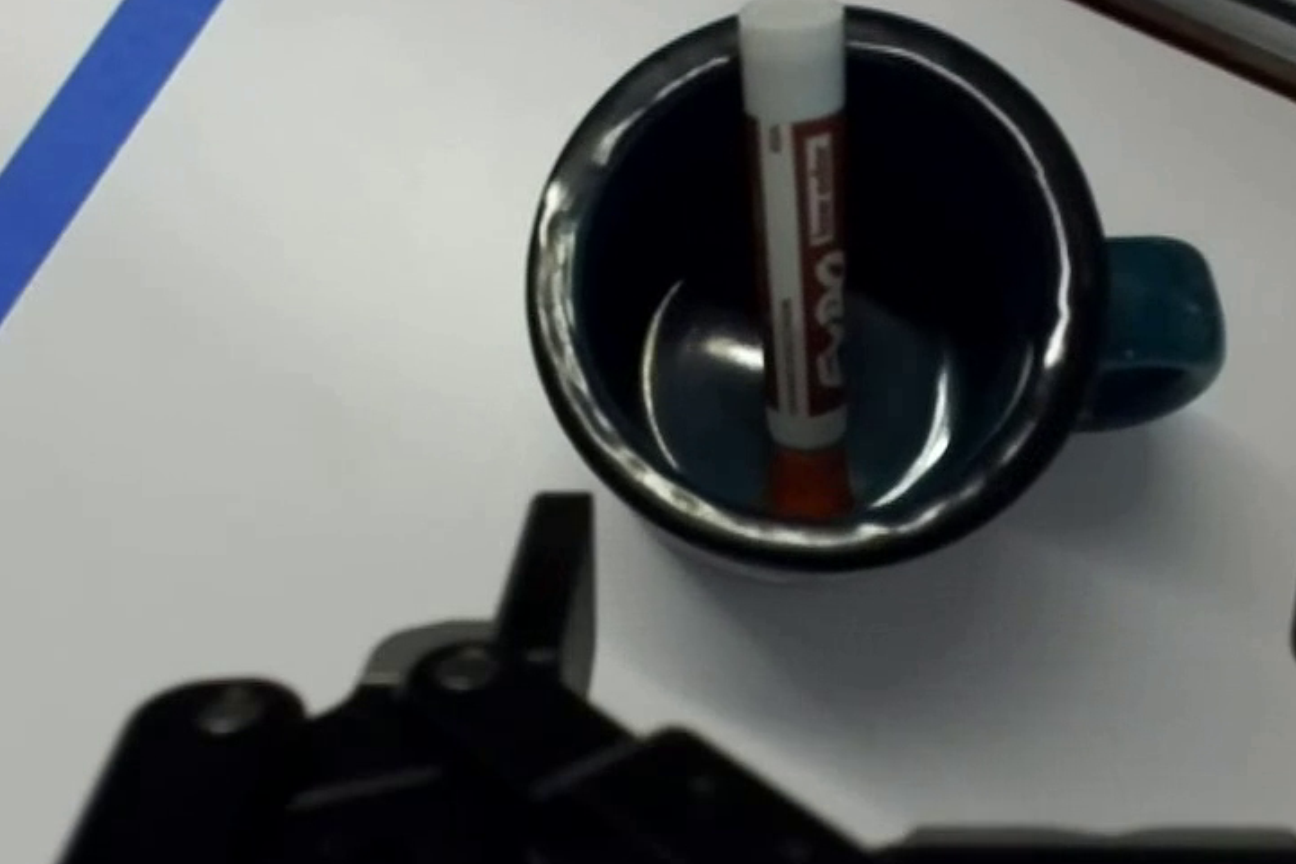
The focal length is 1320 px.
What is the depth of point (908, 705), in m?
0.306
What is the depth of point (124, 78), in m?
0.349
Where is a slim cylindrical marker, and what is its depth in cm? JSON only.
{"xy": [795, 26], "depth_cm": 22.7}
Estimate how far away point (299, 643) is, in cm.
31.5
